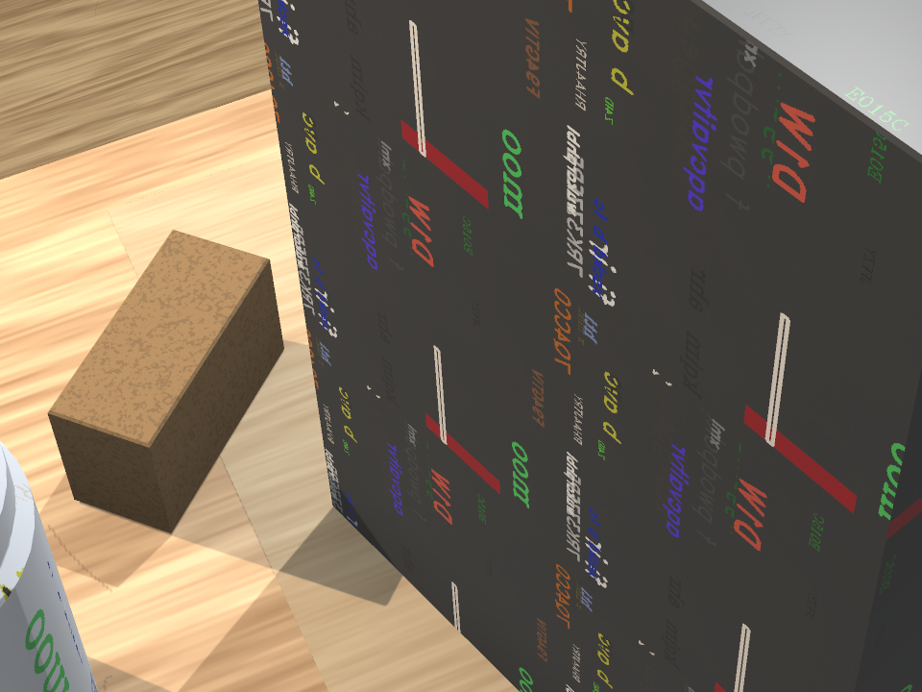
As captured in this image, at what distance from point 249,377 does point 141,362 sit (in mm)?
48

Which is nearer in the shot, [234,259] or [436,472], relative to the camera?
[436,472]

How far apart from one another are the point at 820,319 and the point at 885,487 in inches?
1.46

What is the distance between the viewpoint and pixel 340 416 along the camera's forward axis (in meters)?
0.62

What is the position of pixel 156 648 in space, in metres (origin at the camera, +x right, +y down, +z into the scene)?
(-0.092, 0.091, 0.638)

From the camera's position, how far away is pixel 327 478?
2.215ft

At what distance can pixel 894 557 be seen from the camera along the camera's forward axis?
419 mm

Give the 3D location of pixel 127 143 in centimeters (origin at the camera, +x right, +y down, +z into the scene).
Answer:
(-12.1, -7.4, 77.3)

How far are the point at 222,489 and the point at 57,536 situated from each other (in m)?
0.05

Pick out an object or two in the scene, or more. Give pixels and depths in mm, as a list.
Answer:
- box (168, 381): 642 mm

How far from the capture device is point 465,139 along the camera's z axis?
459 millimetres

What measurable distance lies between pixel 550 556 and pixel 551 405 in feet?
0.21

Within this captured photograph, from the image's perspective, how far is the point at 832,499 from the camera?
41.7cm

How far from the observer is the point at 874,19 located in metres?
0.36

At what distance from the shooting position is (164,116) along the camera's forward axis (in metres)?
2.13

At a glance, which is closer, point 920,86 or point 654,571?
point 920,86

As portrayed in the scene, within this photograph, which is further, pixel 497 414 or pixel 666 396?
pixel 497 414

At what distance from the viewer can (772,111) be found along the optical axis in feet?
1.19
